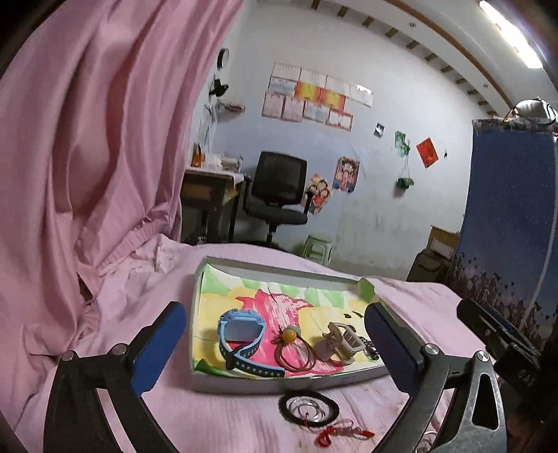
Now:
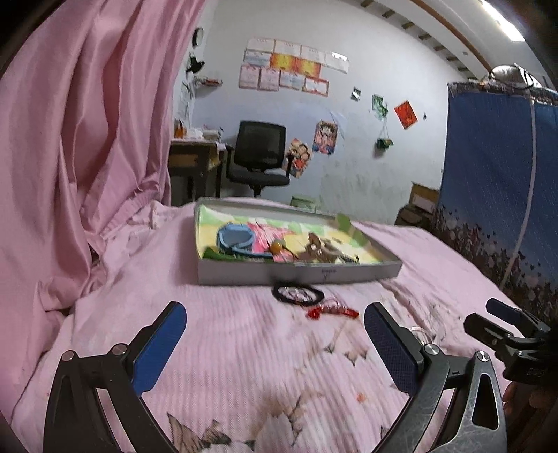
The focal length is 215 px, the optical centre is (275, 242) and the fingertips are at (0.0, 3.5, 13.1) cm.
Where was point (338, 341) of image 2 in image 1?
out of view
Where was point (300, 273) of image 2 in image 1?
[314, 382]
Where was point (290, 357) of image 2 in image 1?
out of view
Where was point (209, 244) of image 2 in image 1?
[209, 327]
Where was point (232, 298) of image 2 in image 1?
[230, 417]
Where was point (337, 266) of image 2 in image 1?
[358, 371]
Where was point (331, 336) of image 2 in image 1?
out of view
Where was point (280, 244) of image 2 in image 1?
[294, 332]
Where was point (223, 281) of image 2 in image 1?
[221, 391]
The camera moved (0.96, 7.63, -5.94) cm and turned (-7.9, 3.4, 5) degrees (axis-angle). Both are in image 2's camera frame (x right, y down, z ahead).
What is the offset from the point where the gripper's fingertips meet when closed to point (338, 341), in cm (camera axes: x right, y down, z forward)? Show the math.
Same point in image 1: out of view, so can't triangulate
Depth ≈ 16.8 cm
Right of the camera ≈ 5.5 cm
Down from the camera ≈ 8.7 cm
From the fingertips = (right, down, depth) − fingertips = (5.5, 8.7, 16.8) − (0.0, 3.5, 13.1) = (5.5, 5.2, 3.7) cm
Would the fingertips close on that exact spot? no
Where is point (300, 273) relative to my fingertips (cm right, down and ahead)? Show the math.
Same point in image 1: (314, 382)
Lens distortion: too large to triangulate
Depth ≈ 26.2 cm
Right of the camera = (x − centre x) × depth / focal length = (300 − 275) × 26.2 / 215 = 3.0 cm
Down from the camera = (y − centre y) × depth / focal length = (273 − 242) × 26.2 / 215 = 3.8 cm
From the fingertips = (right, down, depth) − fingertips = (3.0, 3.8, 26.2) − (0.0, 3.5, 13.1) = (3.0, 0.3, 13.1) cm
Would the fingertips close on that exact spot? no
